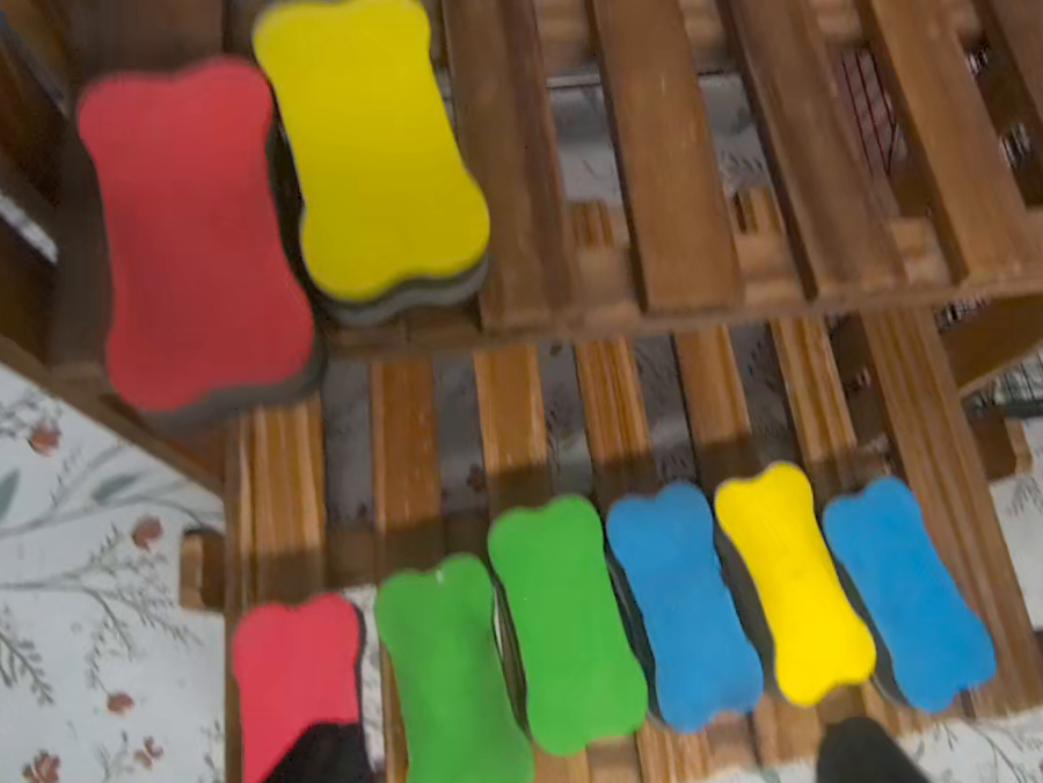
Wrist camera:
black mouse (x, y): not in the image
